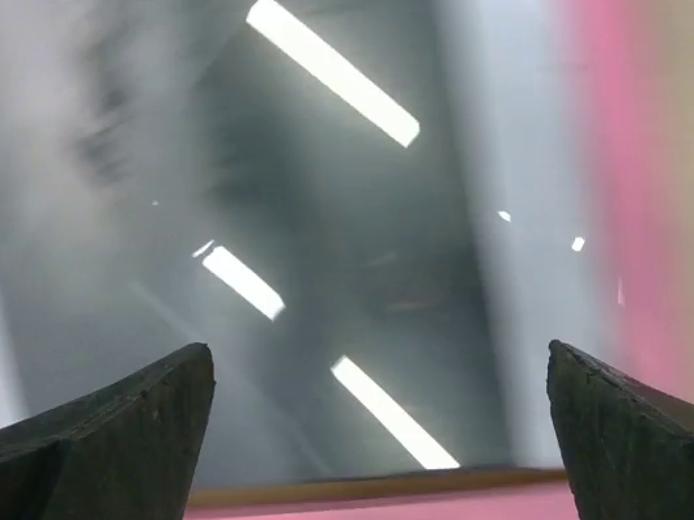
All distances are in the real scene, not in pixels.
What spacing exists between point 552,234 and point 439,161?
0.162 feet

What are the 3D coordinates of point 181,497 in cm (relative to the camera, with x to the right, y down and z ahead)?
(-3.6, 5.2, 12.7)

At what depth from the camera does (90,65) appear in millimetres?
238

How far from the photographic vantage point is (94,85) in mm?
239

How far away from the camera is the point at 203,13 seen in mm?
225

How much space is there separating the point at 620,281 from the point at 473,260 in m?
0.053

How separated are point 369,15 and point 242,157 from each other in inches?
2.87

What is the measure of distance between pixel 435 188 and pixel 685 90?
0.092 meters

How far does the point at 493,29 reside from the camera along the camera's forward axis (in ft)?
0.652

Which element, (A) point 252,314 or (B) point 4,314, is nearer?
(A) point 252,314

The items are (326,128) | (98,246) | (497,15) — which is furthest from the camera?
(98,246)

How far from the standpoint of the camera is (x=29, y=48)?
0.801 feet

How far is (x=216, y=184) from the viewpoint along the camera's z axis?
23.3 centimetres

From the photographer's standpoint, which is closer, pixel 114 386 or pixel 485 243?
pixel 114 386

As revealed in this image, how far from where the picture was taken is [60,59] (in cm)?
24.1

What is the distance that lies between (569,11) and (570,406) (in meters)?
0.141

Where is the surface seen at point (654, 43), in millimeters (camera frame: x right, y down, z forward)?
(106, -75, 187)

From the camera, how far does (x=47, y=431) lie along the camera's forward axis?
8.9 centimetres

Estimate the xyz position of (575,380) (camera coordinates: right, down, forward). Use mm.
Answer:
(50, 27, 121)

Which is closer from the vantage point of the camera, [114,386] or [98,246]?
[114,386]

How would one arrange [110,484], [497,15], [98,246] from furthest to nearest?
[98,246] → [497,15] → [110,484]

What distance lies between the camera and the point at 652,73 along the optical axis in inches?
7.41
